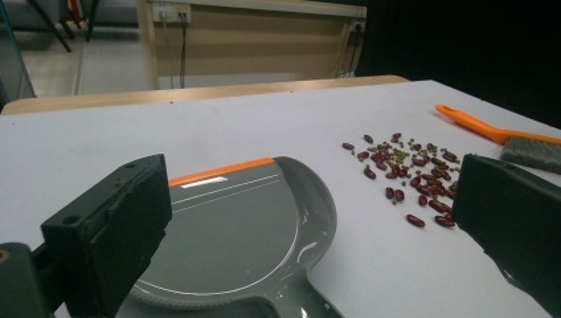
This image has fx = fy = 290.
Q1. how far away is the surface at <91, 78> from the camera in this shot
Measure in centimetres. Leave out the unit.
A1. 227.2

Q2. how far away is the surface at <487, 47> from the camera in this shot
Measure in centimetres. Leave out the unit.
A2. 87.3

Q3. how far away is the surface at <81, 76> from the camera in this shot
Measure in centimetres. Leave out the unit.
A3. 230.8

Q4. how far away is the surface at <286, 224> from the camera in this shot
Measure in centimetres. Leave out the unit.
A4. 23.2

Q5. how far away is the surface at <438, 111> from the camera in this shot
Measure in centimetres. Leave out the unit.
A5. 50.5

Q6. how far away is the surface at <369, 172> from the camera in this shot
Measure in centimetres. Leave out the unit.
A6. 30.8

